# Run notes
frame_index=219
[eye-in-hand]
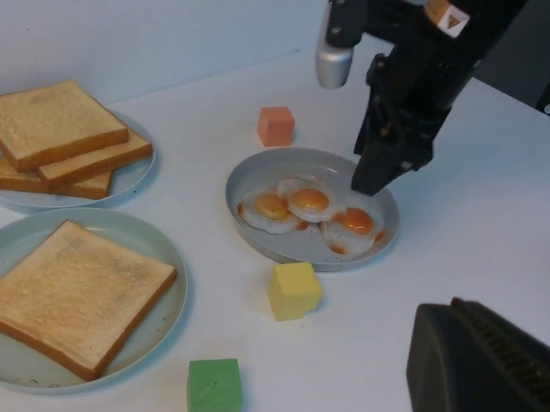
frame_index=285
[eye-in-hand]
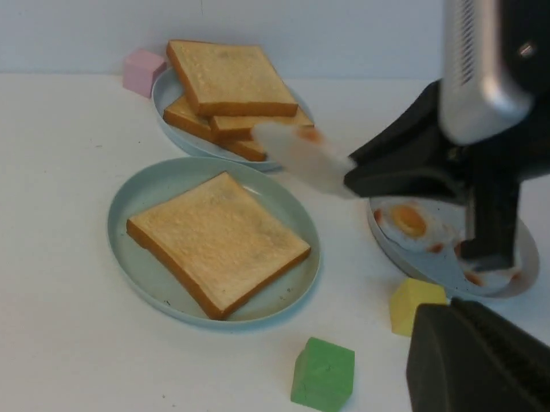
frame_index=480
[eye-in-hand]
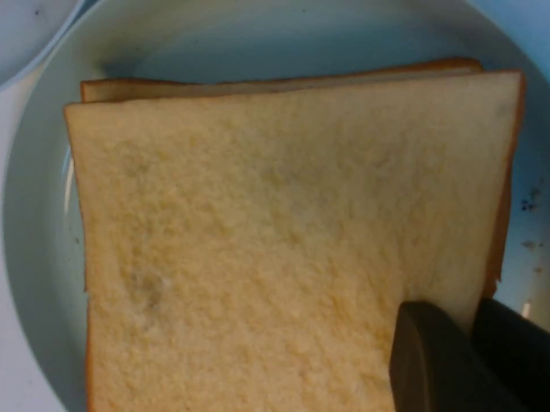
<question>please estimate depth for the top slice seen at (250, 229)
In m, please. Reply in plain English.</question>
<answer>Measured from the camera, the top slice seen at (250, 229) is 0.13 m away.</answer>
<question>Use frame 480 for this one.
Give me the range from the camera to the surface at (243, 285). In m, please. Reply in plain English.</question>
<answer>Looking through the camera, the surface at (243, 285) is about 0.13 m away.</answer>
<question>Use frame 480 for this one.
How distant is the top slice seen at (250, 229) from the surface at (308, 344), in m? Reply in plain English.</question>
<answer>Measured in 3D, the distance from the surface at (308, 344) to the top slice seen at (250, 229) is 0.03 m.</answer>
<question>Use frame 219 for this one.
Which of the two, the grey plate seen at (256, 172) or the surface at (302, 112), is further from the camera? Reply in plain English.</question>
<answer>Out of the grey plate seen at (256, 172) and the surface at (302, 112), the one further from the camera is the surface at (302, 112).</answer>
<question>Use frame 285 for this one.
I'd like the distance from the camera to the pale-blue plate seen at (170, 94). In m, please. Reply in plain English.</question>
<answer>The camera sees the pale-blue plate seen at (170, 94) at a depth of 0.57 m.</answer>
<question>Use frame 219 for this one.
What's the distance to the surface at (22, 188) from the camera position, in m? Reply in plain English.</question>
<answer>The camera sees the surface at (22, 188) at a depth of 0.50 m.</answer>
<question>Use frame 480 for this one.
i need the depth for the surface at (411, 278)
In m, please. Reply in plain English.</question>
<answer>The distance from the camera to the surface at (411, 278) comes out to 0.12 m.</answer>
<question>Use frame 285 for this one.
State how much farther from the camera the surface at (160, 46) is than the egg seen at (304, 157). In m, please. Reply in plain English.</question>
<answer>The front-to-back separation from the egg seen at (304, 157) back to the surface at (160, 46) is 0.25 m.</answer>
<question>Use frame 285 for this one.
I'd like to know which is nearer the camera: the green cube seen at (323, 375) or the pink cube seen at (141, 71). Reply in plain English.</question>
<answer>Between the green cube seen at (323, 375) and the pink cube seen at (141, 71), the lens is nearest to the green cube.</answer>
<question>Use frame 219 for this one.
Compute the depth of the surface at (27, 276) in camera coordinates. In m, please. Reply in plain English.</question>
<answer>Seen from the camera, the surface at (27, 276) lies at a depth of 0.40 m.</answer>
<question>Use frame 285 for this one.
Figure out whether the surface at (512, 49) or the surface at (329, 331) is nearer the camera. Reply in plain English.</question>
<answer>Of the surface at (329, 331) and the surface at (512, 49), the shallower in depth is the surface at (512, 49).</answer>
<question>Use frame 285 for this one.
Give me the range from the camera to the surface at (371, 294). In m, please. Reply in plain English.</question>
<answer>The surface at (371, 294) is at a depth of 0.46 m.</answer>
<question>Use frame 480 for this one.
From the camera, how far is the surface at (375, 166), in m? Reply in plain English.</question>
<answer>The estimated depth of the surface at (375, 166) from the camera is 0.12 m.</answer>
